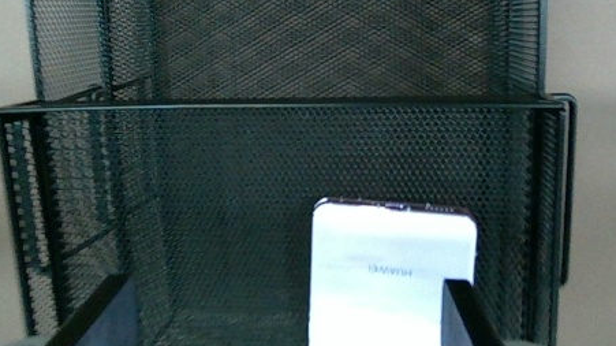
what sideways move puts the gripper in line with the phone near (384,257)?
Best guess: 3.7 cm right.
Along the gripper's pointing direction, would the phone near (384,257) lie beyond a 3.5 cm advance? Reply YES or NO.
YES
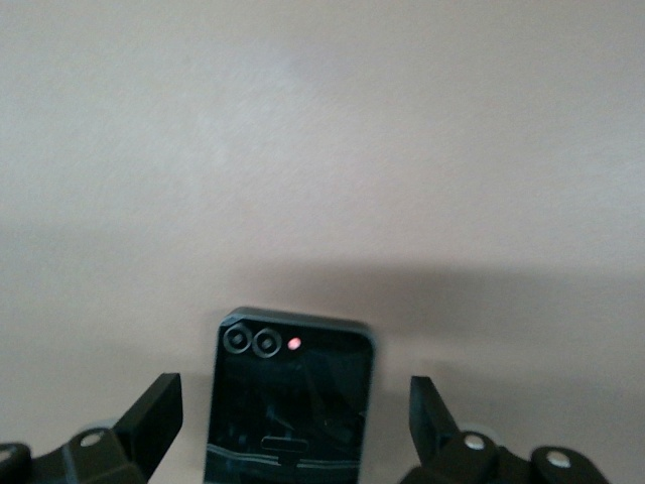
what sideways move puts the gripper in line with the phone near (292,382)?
Best guess: 0.3 cm left.
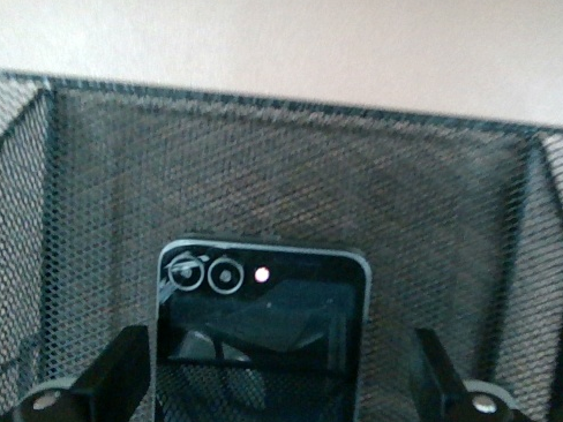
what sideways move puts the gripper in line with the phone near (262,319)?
Best guess: 0.6 cm left.
